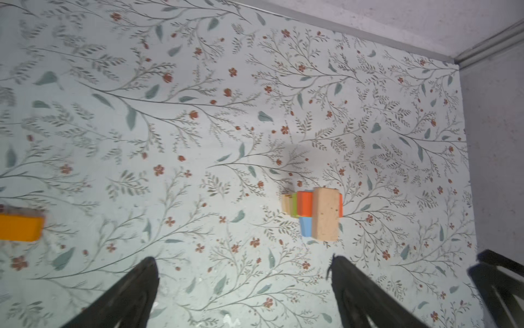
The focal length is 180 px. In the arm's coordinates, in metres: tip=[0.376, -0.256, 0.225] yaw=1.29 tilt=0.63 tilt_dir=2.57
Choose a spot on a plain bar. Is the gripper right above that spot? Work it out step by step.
Plain bar: pixel (326, 216)
Where the gripper would land: (218, 213)
Offset right in the picture ≈ 0.124 m
Offset up in the picture ≈ 0.007 m
Picture right, in the arm's axes = (cos(yaw), sin(yaw)) = (cos(1.29), sin(1.29)) = (0.277, 0.961)
Picture up, in the arm's axes = (-sin(yaw), cos(yaw)) = (-0.961, 0.277)
Move = offset right * picture right + offset up * picture up = 0.124 * (0.277, 0.961) + 0.007 * (-0.961, 0.277) = (0.028, 0.121) m
New position = tip + move = (0.376, -0.256) + (0.028, 0.121) = (0.404, -0.135) m
Length of the move = sqrt(0.028^2 + 0.121^2) = 0.124 m
Lined up (within 0.02 m)? 0.124 >= 0.02, so no
